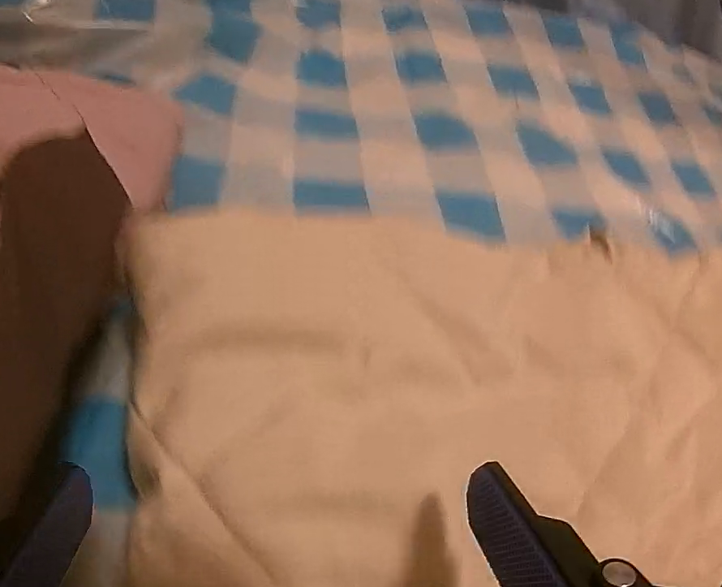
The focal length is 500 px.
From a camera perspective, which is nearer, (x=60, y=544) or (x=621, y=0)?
(x=60, y=544)

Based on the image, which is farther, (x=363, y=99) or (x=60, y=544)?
(x=363, y=99)

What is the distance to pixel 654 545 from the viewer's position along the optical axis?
0.514 feet

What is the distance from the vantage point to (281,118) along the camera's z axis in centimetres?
42.4

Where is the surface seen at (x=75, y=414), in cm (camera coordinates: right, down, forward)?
(-11.7, 5.0, 17.8)

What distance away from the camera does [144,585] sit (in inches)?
4.30

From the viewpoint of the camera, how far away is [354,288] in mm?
187

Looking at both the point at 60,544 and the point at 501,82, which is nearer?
the point at 60,544

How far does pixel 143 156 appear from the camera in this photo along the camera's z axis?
22.9 centimetres

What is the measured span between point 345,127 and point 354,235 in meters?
0.27

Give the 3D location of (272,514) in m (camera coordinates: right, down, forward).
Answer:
(-0.025, 0.066, 0.138)

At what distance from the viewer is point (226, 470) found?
0.469 ft

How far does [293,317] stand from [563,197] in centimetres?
34.0

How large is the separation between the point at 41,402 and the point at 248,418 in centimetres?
6.9

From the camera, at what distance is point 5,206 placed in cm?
14.5

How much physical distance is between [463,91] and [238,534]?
0.50 meters

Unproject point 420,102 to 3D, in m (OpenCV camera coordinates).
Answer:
(0.066, -0.194, 0.484)

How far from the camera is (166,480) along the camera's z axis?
12.7cm

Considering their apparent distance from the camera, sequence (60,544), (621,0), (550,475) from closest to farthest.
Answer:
(60,544) → (550,475) → (621,0)

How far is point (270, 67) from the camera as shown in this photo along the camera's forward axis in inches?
18.47

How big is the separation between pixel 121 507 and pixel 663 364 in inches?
10.78

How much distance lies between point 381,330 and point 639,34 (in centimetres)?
83.2

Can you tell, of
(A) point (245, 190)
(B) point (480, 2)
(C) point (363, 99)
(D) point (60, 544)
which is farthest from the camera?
(B) point (480, 2)
